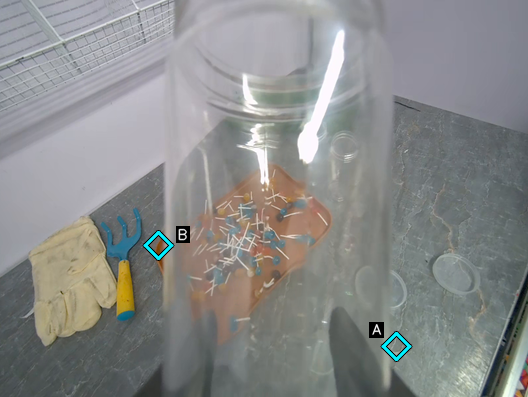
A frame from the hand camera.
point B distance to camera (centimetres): 45
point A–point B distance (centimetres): 42
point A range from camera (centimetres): 29
